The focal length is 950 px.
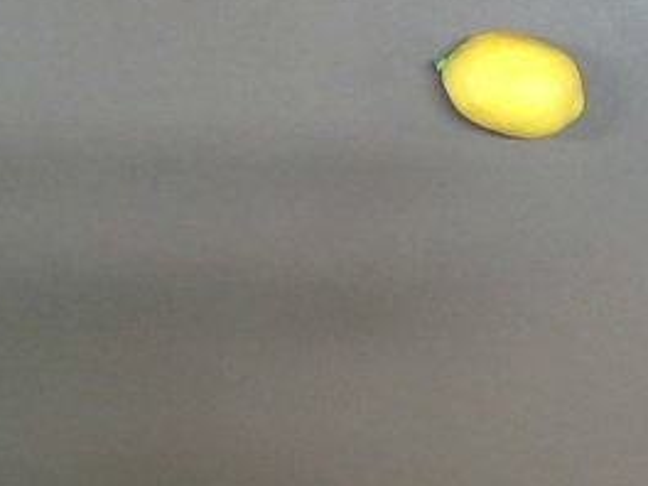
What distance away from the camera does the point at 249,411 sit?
2.217 ft

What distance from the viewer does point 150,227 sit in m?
0.660

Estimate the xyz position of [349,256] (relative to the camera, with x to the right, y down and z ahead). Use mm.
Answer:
(19, 9, 640)

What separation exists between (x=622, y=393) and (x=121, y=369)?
13.46 inches

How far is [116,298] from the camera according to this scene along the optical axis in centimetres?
67.5

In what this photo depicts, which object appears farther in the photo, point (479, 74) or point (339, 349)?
point (339, 349)

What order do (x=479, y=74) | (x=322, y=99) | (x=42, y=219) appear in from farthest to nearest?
(x=42, y=219) → (x=322, y=99) → (x=479, y=74)

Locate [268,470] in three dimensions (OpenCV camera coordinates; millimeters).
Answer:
(-36, 156, 682)

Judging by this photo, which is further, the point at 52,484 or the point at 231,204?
the point at 52,484

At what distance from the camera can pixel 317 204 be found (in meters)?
0.637

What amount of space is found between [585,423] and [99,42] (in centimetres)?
40.9

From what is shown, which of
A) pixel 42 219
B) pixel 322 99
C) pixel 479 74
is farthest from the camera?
pixel 42 219

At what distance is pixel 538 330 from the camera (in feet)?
2.059

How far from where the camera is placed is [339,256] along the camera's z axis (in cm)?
64.1

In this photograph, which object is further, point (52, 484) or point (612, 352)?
point (52, 484)

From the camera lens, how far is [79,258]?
0.674 metres

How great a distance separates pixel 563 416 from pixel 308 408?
0.571 feet

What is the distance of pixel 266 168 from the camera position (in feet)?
2.092

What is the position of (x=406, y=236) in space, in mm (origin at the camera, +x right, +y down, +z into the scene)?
(55, -4, 631)

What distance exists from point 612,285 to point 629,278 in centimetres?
1.2

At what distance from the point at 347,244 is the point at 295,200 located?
0.147 feet

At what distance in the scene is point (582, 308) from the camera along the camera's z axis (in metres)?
0.619

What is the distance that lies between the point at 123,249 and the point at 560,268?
11.51 inches
